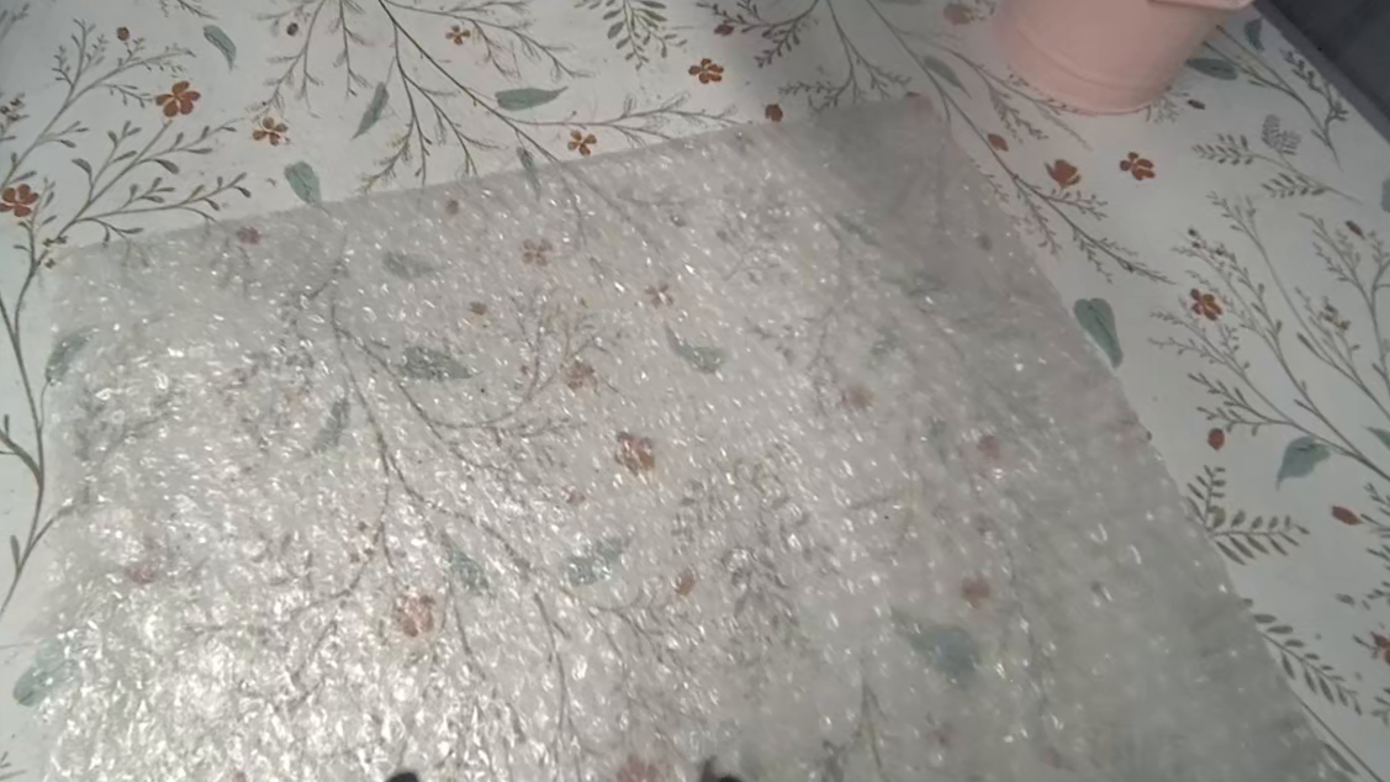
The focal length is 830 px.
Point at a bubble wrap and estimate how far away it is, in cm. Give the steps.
Pixel: (624, 468)
Opposite edges: (64, 671), (1196, 529)
Span in pixels = sqrt((1196 - 64)^2 + (671 - 529)^2) = 1141 px
Real span: about 40.0 cm
Depth = focal length * real span / span in pixels = 830 * 40.0 / 1141 = 29.1 cm
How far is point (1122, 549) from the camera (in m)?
0.308
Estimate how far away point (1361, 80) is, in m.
0.471
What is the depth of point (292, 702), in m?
0.263
